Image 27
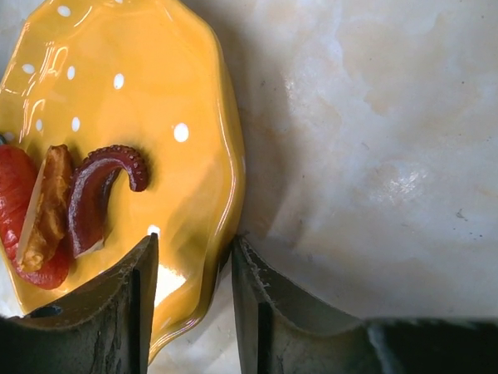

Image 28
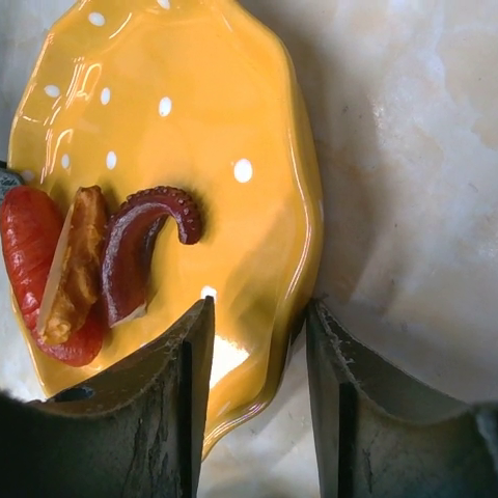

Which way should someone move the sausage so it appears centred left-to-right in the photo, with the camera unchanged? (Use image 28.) Right.
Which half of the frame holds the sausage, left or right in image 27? Left.
